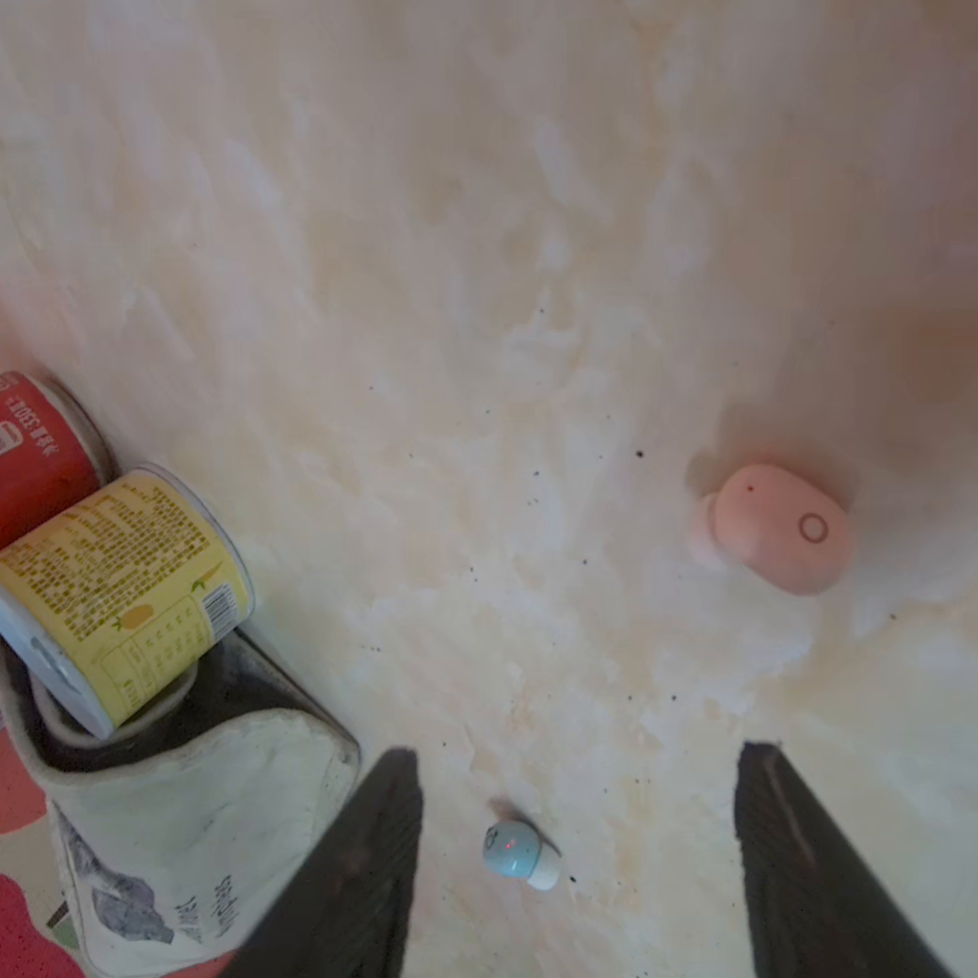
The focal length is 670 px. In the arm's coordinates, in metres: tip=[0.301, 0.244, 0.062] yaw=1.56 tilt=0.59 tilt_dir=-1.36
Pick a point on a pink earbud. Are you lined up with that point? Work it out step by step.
Pink earbud: pixel (770, 525)
Spot straight below the gripper: (717, 562)
Error right in the picture ~ 0.010 m
Error up in the picture ~ 0.019 m
Picture right, in the arm's axes = (cos(yaw), sin(yaw)) = (cos(1.56), sin(1.56)) = (0.011, 1.000)
Picture up, in the arm's axes = (-sin(yaw), cos(yaw)) = (-1.000, 0.011)
Move = error right * picture right + error up * picture up = 0.010 * (0.011, 1.000) + 0.019 * (-1.000, 0.011) = (-0.019, 0.010) m
Goal = tip + move = (0.301, 0.244) + (-0.019, 0.010) = (0.282, 0.254) m
Distance to move = sqrt((-0.019)**2 + 0.010**2) = 0.021 m
Lined up (within 0.02 m)? 0.021 >= 0.02, so no
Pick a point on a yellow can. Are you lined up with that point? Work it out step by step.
Yellow can: pixel (116, 592)
Spot straight below the gripper: (717, 562)
Error right in the picture ~ -0.193 m
Error up in the picture ~ -0.085 m
Picture right, in the arm's axes = (cos(yaw), sin(yaw)) = (cos(1.56), sin(1.56)) = (0.011, 1.000)
Picture up, in the arm's axes = (-sin(yaw), cos(yaw)) = (-1.000, 0.011)
Move = error right * picture right + error up * picture up = -0.193 * (0.011, 1.000) + (-0.085) * (-1.000, 0.011) = (0.083, -0.194) m
Goal = tip + move = (0.301, 0.244) + (0.083, -0.194) = (0.384, 0.050) m
Distance to move = sqrt(0.083**2 + (-0.194)**2) = 0.211 m
Lined up (within 0.02 m)? 0.211 >= 0.02, so no
